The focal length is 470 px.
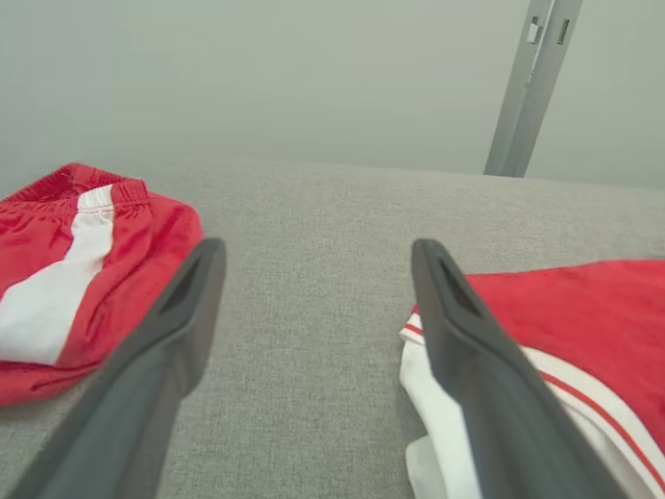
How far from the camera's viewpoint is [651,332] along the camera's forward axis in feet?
0.71

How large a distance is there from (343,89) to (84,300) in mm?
604

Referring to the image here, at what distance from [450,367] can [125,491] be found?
54 millimetres

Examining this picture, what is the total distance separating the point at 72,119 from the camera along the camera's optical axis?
2.434 feet

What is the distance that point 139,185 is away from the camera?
31.0 cm

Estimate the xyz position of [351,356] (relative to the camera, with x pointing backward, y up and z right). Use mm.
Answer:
(-263, -59, 10)

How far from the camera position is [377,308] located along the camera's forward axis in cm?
29.6

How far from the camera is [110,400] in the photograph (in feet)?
0.21

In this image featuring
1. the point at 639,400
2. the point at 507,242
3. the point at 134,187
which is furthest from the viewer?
the point at 507,242

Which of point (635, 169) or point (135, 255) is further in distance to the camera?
point (635, 169)

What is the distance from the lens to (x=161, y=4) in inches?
25.87

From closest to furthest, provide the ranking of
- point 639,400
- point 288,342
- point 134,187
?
point 639,400, point 288,342, point 134,187

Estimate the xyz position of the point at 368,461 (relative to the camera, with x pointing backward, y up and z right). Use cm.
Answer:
(-21.8, -9.6, 1.6)

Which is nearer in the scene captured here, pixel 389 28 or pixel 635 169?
pixel 389 28

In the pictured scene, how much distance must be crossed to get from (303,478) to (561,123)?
0.76m

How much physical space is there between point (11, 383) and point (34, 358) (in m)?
0.01

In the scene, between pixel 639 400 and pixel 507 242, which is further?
pixel 507 242

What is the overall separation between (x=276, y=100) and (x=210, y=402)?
60.2cm

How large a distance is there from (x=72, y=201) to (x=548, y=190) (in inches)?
16.85

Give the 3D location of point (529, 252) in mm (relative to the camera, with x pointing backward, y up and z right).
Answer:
(-366, -2, 149)

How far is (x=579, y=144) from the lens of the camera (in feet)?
2.65

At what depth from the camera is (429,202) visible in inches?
16.73

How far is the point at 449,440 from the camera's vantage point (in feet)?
0.63
